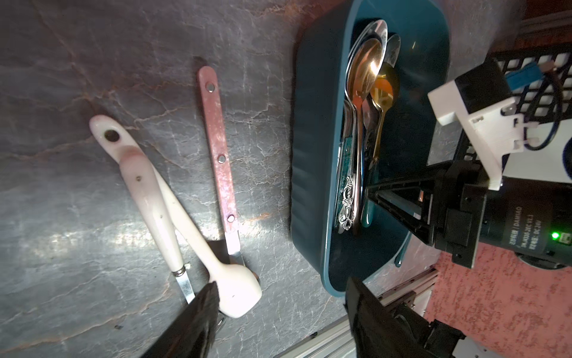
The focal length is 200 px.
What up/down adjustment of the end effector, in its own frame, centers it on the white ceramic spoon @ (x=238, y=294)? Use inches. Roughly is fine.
3 in down

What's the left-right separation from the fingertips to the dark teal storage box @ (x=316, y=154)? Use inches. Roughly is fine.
1 in to the right

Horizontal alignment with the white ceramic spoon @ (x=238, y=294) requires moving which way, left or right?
left

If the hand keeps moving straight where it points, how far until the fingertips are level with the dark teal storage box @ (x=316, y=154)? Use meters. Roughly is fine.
0.08 m

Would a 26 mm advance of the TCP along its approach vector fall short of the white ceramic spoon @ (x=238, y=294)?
yes

